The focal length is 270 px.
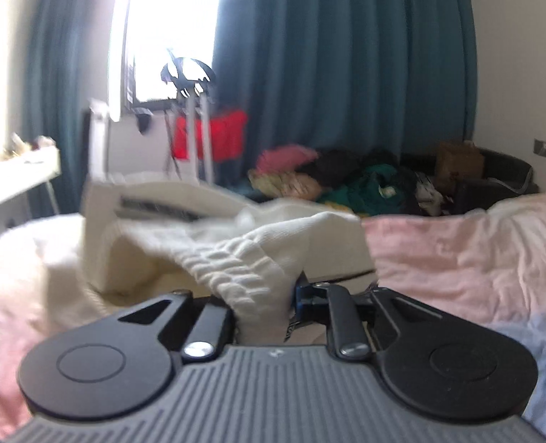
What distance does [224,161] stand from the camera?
1.281 m

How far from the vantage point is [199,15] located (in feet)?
3.923

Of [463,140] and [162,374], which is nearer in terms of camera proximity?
[162,374]

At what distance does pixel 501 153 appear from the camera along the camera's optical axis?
1167mm

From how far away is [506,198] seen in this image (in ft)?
2.723

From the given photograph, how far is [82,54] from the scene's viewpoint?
110.7cm

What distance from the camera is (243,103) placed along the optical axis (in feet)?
4.138

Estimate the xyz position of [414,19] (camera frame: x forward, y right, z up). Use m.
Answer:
(1.131, 0.880, 1.258)

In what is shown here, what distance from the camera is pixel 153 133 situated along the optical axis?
135.4 cm

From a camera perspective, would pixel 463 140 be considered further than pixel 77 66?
Yes

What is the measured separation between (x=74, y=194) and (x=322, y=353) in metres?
1.825

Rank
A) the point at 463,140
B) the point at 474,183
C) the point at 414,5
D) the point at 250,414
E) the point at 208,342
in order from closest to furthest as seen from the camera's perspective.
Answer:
1. the point at 250,414
2. the point at 208,342
3. the point at 474,183
4. the point at 414,5
5. the point at 463,140

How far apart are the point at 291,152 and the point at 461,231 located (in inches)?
37.84

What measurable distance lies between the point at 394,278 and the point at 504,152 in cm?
167.7

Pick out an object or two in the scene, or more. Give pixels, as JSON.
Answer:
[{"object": "cream garment", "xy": [158, 238]}]

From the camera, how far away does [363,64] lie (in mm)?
1256

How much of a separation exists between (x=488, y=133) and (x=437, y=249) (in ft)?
5.430

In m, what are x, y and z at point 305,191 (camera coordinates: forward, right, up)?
(1.036, 0.128, 0.118)
